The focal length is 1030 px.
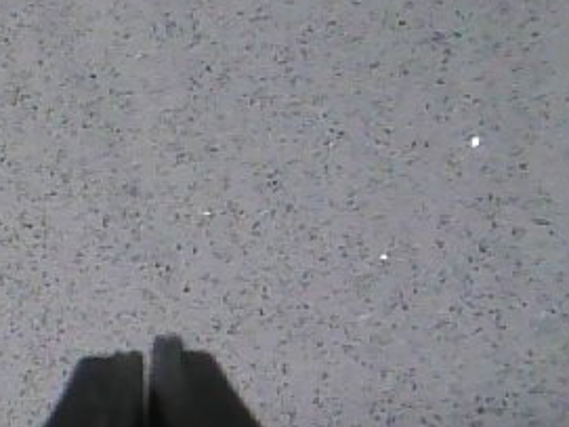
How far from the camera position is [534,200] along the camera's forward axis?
41.8 cm

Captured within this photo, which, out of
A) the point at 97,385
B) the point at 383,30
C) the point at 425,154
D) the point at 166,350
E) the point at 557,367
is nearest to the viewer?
the point at 97,385

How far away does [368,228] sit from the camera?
0.422m

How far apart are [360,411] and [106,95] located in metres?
0.188

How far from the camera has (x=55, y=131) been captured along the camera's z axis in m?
0.468

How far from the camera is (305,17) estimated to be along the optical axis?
47.7cm

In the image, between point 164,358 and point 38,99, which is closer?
point 164,358

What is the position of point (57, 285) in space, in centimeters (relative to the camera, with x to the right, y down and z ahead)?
(-9.6, 3.1, 43.1)

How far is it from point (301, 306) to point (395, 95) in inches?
4.07

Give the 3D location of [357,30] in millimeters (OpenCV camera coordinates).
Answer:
(33, -82, 469)

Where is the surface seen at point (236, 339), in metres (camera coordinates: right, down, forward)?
(-0.019, 0.050, 0.408)

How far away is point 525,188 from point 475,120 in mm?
37

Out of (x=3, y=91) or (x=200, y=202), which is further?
(x=3, y=91)

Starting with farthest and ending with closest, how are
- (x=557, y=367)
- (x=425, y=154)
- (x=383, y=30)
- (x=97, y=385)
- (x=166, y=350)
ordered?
1. (x=383, y=30)
2. (x=425, y=154)
3. (x=557, y=367)
4. (x=166, y=350)
5. (x=97, y=385)

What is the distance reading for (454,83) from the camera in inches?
17.65

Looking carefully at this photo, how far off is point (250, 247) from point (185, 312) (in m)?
0.038

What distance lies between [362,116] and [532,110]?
68mm

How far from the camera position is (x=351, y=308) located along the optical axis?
0.408m

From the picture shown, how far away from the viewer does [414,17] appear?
467 millimetres

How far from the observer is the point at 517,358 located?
0.390 meters

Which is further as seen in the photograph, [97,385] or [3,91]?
[3,91]

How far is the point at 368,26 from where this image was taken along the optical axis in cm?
46.9

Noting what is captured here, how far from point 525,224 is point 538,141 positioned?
0.122 feet
